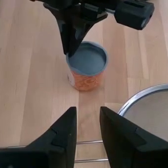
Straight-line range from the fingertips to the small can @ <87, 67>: 6.0 inches.
